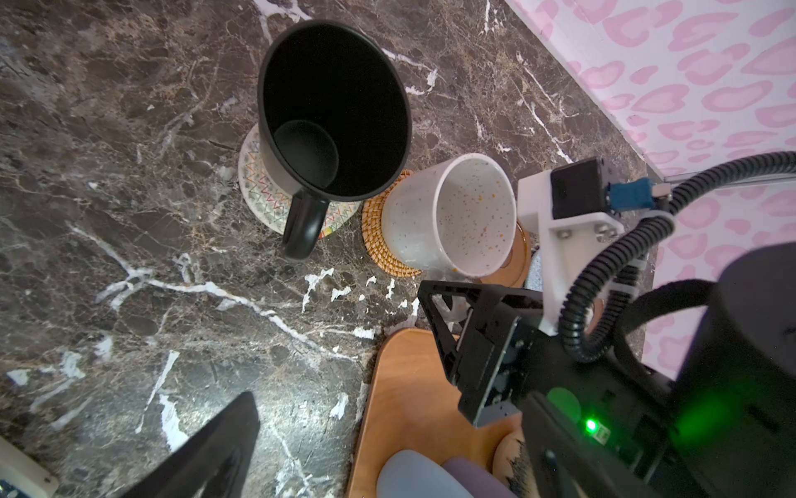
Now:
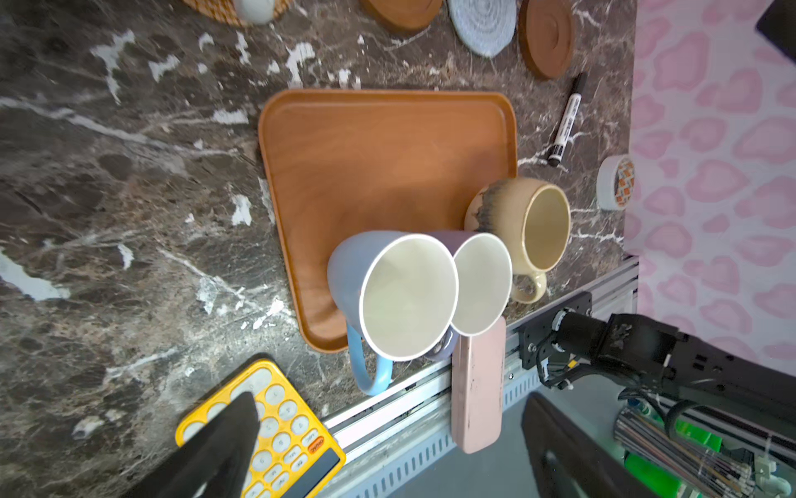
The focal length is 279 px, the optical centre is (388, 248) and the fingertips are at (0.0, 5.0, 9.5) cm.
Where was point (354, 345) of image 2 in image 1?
out of view
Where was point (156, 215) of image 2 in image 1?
[283, 398]
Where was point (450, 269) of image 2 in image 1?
out of view
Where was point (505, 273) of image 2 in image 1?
out of view
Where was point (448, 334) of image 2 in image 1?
out of view
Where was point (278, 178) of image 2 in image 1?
[379, 385]
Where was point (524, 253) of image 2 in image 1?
out of view
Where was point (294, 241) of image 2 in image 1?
[365, 441]
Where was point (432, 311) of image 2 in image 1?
out of view
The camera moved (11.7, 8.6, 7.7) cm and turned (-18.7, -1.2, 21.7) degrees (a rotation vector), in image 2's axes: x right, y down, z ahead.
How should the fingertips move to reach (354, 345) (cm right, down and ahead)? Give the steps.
Same point in image 1: out of view, so can't triangulate
Depth: about 23.1 cm
Right of the camera: about -2.8 cm
Down from the camera: about 7.5 cm
Offset = (right, down, depth) - fingertips = (-2.8, 7.5, 23.1) - (0.0, 5.0, 9.5) = (-2.8, 2.5, 13.6) cm
Between the fingers? no
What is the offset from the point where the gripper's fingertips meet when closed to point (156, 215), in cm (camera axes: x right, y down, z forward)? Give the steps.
Same point in image 1: (283, 398)
Lens distortion: small
With the camera's turn undone = (283, 398) rotated by (18.7, 1.2, -21.7) degrees = (341, 319)
Parallax in x = 341 - 156 = 185 px
Pixels from centre = 341 - 388 = -47 px
Depth = (focal length * move right - pixels from centre * move ahead) / parallax = (279 * 11.7 - (-47) * 7.7) / 185 = (3264.3 - (-361.9)) / 185 = 3626.2 / 185 = 19.6 cm
Right of the camera = (x - centre x) * depth / focal length = (156 - 388) * 19.6 / 279 = -16.3 cm
Down from the camera = (y - centre y) * depth / focal length = (215 - 248) * 19.6 / 279 = -2.3 cm
Offset = (right, down, depth) - fingertips = (-16.3, -2.3, 19.6) - (0.0, 5.0, 9.5) = (-16.3, -7.3, 10.1) cm
Between the fingers? no
